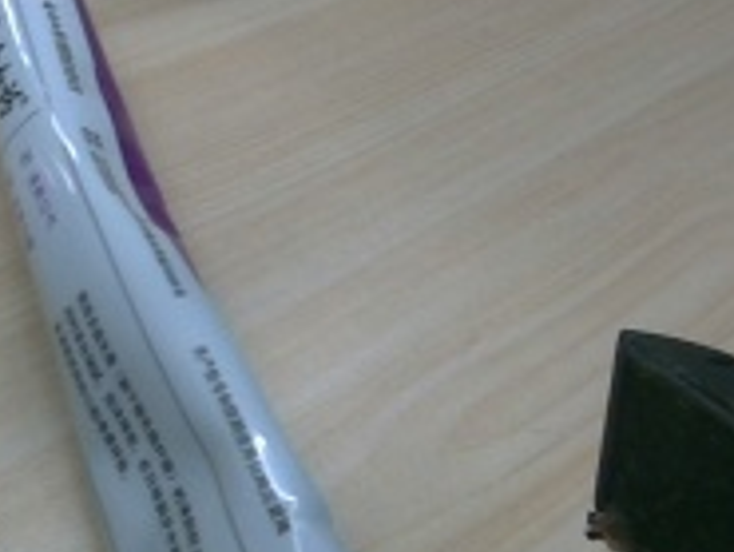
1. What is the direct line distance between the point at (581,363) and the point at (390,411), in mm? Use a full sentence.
Going straight from the point at (581,363) to the point at (390,411) covers 46mm.
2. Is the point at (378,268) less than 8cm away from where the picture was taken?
No
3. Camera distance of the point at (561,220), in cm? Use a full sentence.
From where the picture was taken, the point at (561,220) is about 22.2cm away.
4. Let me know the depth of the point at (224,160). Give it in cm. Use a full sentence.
The range from the camera to the point at (224,160) is 20.8cm.
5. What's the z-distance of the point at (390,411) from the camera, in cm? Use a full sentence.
The camera sees the point at (390,411) at a depth of 17.4cm.
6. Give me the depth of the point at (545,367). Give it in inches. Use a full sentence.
The point at (545,367) lies at roughly 7.5in from the camera.
